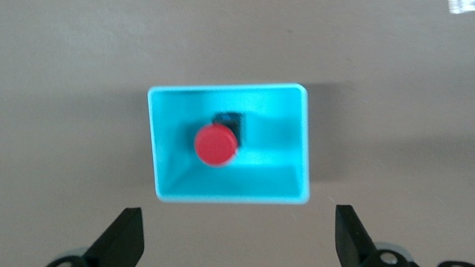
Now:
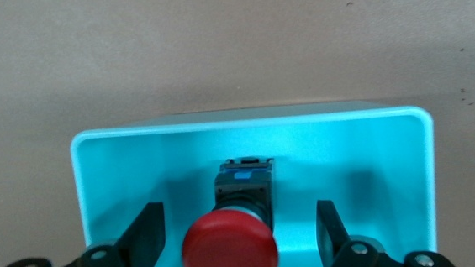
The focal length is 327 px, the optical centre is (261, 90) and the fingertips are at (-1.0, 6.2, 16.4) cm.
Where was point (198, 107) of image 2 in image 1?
[205, 81]
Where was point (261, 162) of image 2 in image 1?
[237, 113]
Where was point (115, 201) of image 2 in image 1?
[165, 127]
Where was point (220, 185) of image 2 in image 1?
[214, 119]
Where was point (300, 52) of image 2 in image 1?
[262, 55]
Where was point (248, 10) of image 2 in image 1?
[235, 31]
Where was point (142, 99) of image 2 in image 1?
[176, 76]
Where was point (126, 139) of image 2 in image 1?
[169, 95]
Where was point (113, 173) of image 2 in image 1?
[163, 112]
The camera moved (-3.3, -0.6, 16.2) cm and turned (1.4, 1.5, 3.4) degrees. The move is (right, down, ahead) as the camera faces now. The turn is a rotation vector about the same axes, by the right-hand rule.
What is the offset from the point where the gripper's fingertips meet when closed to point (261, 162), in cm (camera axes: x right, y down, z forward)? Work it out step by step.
Same point in image 1: (237, 113)
Lens distortion: small
Corrected for the turn = (237, 113) rotated by (-1.4, -1.5, -3.4) degrees = (230, 123)
Parallax in y = 123 - 162 = -39 px
Pixels from centre = 123 - 90 = 33 px
Depth = (focal length * move down - pixels from centre * move ahead) / parallax = (327 * (-0.6) - 33 * 16.2) / (-39) = (-196.2 - 534.6) / (-39) = -730.8 / (-39) = 18.7 cm
Right of the camera = (x - centre x) * depth / focal length = (261 - 261) * 18.7 / 327 = 0.0 cm
Down from the camera = (y - centre y) * depth / focal length = (162 - 90) * 18.7 / 327 = 4.1 cm
Offset = (right, down, depth) - fingertips = (0.0, 4.1, 18.7) - (-1.0, 6.2, 16.4) = (1.0, -2.1, 2.3) cm
Between the fingers? no
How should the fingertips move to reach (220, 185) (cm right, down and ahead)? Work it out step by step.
Same point in image 1: (214, 119)
Lens distortion: small
Corrected for the turn = (214, 119) rotated by (-1.4, -1.5, -3.4) degrees = (207, 130)
Parallax in y = 130 - 185 = -55 px
Pixels from centre = 130 - 90 = 40 px
Depth = (focal length * move down - pixels from centre * move ahead) / parallax = (327 * (-0.6) - 40 * 16.2) / (-55) = (-196.2 - 648) / (-55) = -844.2 / (-55) = 15.3 cm
Right of the camera = (x - centre x) * depth / focal length = (220 - 261) * 15.3 / 327 = -1.9 cm
Down from the camera = (y - centre y) * depth / focal length = (185 - 90) * 15.3 / 327 = 4.4 cm
Offset = (right, down, depth) - fingertips = (-1.9, 4.4, 15.3) - (-1.0, 6.2, 16.4) = (-0.9, -1.8, -1.1) cm
Between the fingers? no
